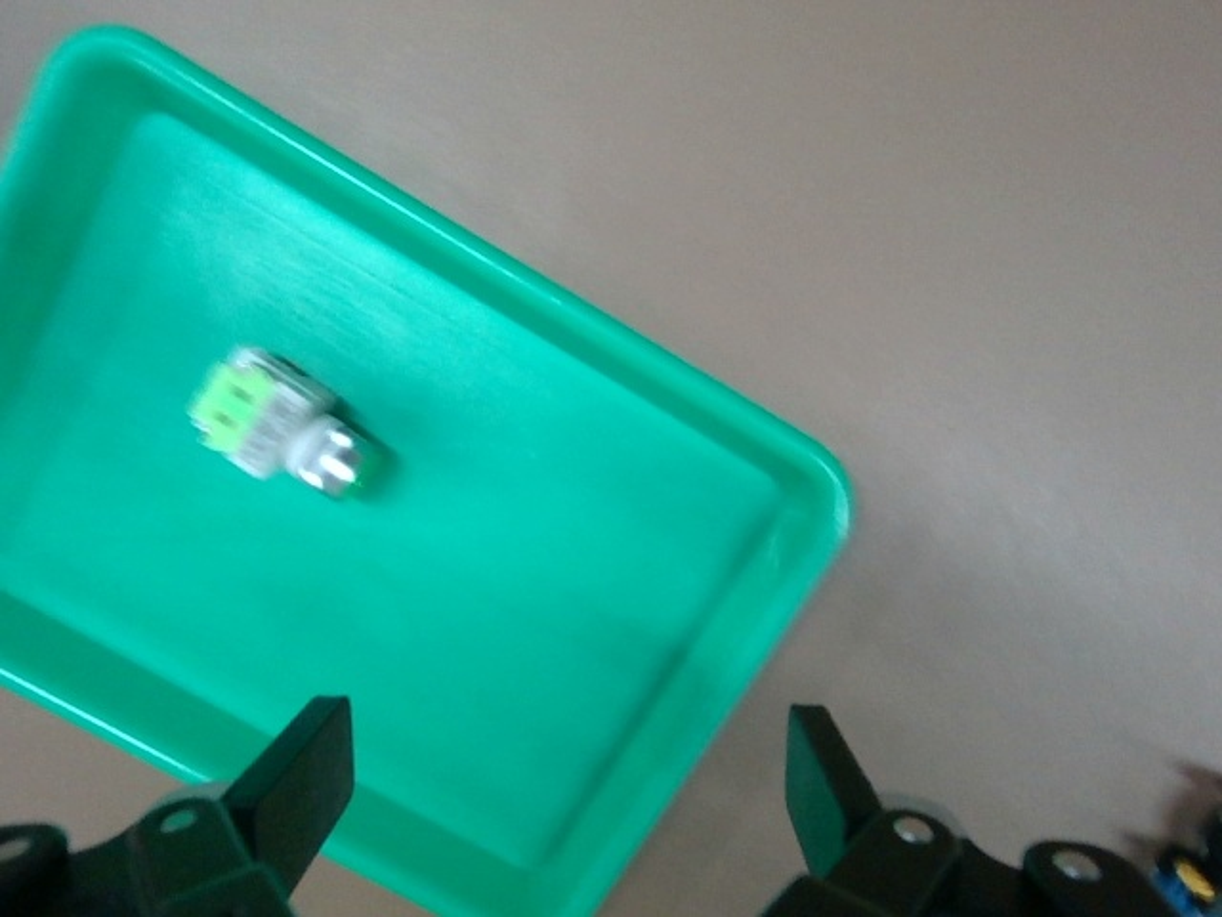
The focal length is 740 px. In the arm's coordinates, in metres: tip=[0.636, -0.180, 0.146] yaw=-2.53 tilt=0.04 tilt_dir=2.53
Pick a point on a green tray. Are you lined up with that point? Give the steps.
Green tray: pixel (596, 535)
Spot straight below the gripper: (588, 571)
Offset right in the picture ≈ 0.004 m
Offset up in the picture ≈ 0.016 m
Picture right, in the arm's axes = (cos(yaw), sin(yaw)) = (cos(-2.53), sin(-2.53)) = (-0.819, -0.574)
Picture up, in the arm's axes = (-sin(yaw), cos(yaw)) = (0.574, -0.819)
Move = offset right × picture right + offset up × picture up = 0.004 × (-0.819, -0.574) + 0.016 × (0.574, -0.819) = (0.006, -0.015) m
New position = tip + move = (0.636, -0.180) + (0.006, -0.015) = (0.642, -0.195) m
Length of the move = √(0.006² + (-0.015)²) = 0.016 m
Lined up (within 0.02 m)? 0.016 < 0.02, so yes
